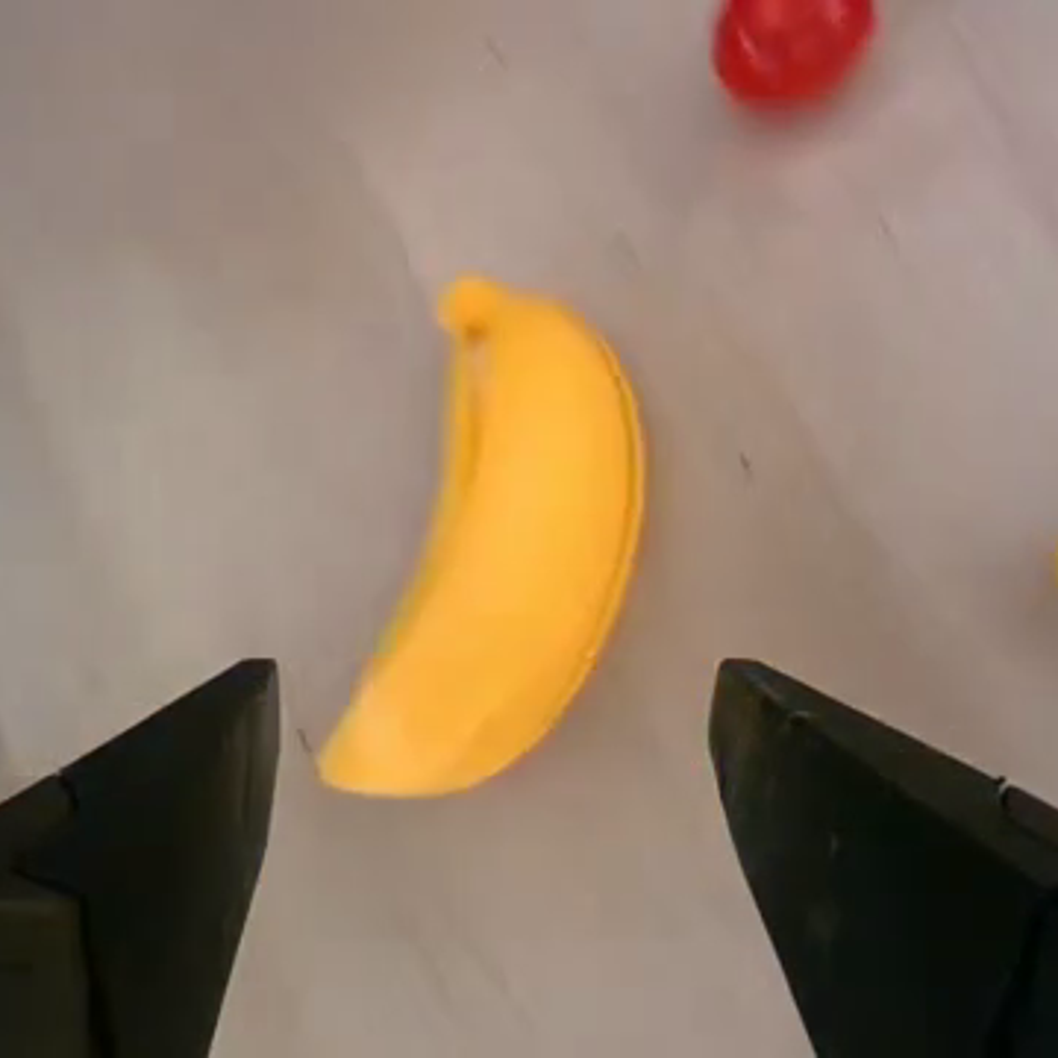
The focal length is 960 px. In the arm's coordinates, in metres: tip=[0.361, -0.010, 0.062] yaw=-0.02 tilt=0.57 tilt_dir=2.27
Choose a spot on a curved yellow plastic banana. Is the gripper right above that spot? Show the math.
Curved yellow plastic banana: at (483, 659)
Where the gripper would land: (601, 673)
Gap right in the image ≈ -0.015 m
Gap up in the image ≈ 0.003 m
Image right, in the arm's axes = (cos(yaw), sin(yaw)) = (cos(-0.02), sin(-0.02)) = (1.000, -0.020)
Image up, in the arm's axes = (-sin(yaw), cos(yaw)) = (0.020, 1.000)
Move = gap right * image right + gap up * image up = -0.015 * (1.000, -0.020) + 0.003 * (0.020, 1.000) = (-0.015, 0.003) m
New position = tip + move = (0.361, -0.010) + (-0.015, 0.003) = (0.346, -0.007) m
Distance to move = sqrt((-0.015)^2 + 0.003^2) = 0.015 m
Lined up (within 0.02 m)? 0.015 < 0.02, so yes
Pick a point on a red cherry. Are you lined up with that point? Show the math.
Red cherry: at (792, 42)
Where the gripper would land: (601, 673)
Gap right in the image ≈ 0.033 m
Gap up in the image ≈ 0.099 m
Image right, in the arm's axes = (cos(yaw), sin(yaw)) = (cos(-0.02), sin(-0.02)) = (1.000, -0.020)
Image up, in the arm's axes = (-sin(yaw), cos(yaw)) = (0.020, 1.000)
Move = gap right * image right + gap up * image up = 0.033 * (1.000, -0.020) + 0.099 * (0.020, 1.000) = (0.035, 0.098) m
New position = tip + move = (0.361, -0.010) + (0.035, 0.098) = (0.396, 0.088) m
Distance to move = sqrt(0.035^2 + 0.098^2) = 0.104 m
Lined up (within 0.02 m)? 0.104 >= 0.02, so no
